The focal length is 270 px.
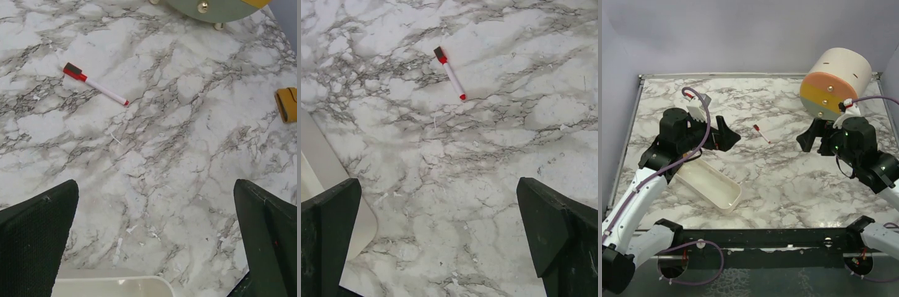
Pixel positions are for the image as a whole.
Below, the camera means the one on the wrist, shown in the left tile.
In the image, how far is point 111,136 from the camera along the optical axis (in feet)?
1.33

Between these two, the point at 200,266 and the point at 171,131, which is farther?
the point at 171,131

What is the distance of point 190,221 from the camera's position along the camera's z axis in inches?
16.55

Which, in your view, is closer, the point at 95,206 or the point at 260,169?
the point at 95,206

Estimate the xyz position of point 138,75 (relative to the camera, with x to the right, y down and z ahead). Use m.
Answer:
(-0.015, -0.124, 0.456)

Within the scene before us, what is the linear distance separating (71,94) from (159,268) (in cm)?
28.1

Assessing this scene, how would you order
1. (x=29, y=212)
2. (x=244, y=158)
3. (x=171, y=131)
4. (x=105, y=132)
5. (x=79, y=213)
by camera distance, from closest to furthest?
(x=29, y=212) → (x=79, y=213) → (x=105, y=132) → (x=171, y=131) → (x=244, y=158)

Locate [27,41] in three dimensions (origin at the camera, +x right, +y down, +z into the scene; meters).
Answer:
(-0.171, -0.152, 0.394)

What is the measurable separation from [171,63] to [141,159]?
7.75 inches

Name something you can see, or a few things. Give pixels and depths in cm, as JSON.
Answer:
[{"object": "card holder", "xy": [294, 104], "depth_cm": 59.5}]

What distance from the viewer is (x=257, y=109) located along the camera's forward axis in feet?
1.83

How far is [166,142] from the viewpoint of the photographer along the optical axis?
0.44m

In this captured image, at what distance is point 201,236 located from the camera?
16.57 inches

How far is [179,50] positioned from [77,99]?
0.745 ft

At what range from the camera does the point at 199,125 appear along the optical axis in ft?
1.58

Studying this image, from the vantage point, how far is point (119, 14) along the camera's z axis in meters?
0.47

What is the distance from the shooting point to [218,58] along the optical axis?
551 mm
